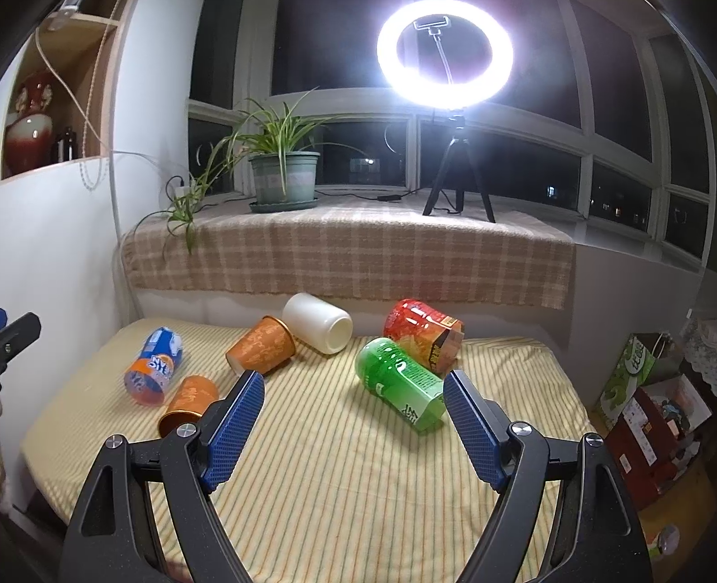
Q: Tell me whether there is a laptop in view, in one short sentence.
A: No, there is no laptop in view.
Q: For this image, determine the depth of the red cup @ (x=423, y=333). Answer in centimeters.
A: 35.5
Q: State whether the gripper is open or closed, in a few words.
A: The gripper is open.
Q: How far is the point at (x=469, y=163) from me, looking through this camera? Answer in centimeters.
A: 43.6
Q: The spot @ (x=400, y=382): less than 19 centimetres from camera? Reply YES or NO.
A: NO
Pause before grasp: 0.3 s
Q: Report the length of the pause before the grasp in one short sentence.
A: The pause before the grasp is 0.3 s.
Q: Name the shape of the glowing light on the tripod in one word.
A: Ring
